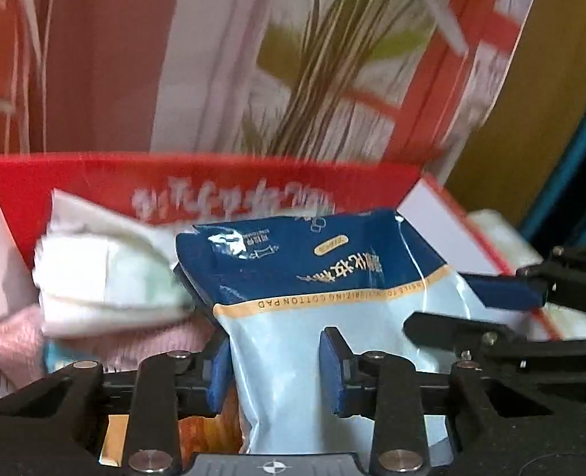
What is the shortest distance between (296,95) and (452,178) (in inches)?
10.66

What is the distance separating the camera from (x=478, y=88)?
0.44 metres

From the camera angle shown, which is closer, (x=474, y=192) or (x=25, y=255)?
(x=25, y=255)

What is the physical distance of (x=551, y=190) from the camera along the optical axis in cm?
63.5

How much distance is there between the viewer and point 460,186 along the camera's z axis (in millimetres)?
581

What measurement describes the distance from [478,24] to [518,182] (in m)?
0.32

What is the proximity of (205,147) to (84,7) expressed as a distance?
0.627 ft

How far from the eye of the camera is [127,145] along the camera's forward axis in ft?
1.24

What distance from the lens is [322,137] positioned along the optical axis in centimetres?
47.3

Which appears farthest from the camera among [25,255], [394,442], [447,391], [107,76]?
[107,76]

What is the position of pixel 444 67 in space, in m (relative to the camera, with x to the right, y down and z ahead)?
(0.175, -0.193, 0.431)

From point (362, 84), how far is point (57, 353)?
0.40 m

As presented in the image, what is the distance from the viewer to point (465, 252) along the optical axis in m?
0.26

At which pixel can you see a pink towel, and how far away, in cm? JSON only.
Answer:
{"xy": [16, 340], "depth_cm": 15.6}

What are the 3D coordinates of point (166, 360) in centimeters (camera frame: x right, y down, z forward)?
(-3.0, 2.9, 9.3)

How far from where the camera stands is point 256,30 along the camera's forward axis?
35.1cm

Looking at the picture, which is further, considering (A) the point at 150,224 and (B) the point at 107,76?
(B) the point at 107,76

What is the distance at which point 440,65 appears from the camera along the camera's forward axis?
1.405 ft
